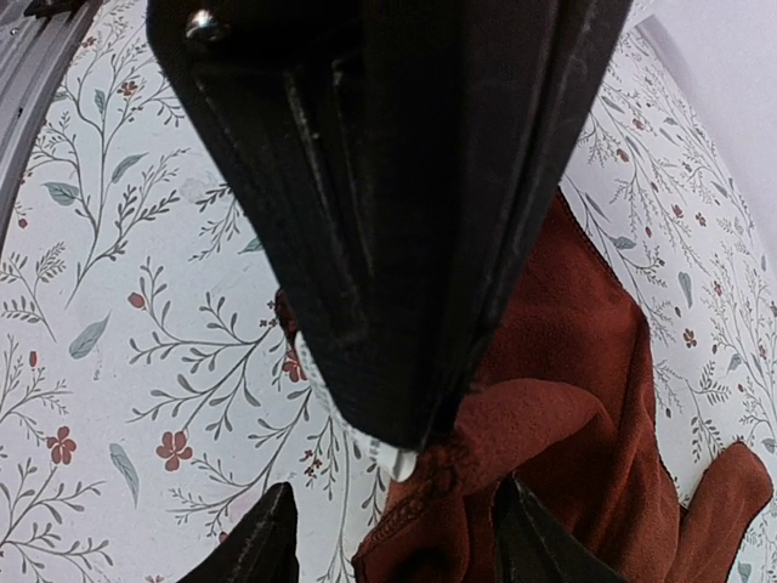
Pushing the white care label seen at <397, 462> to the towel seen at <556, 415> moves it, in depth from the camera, farther
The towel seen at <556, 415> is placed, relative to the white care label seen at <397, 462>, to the right in this shot.
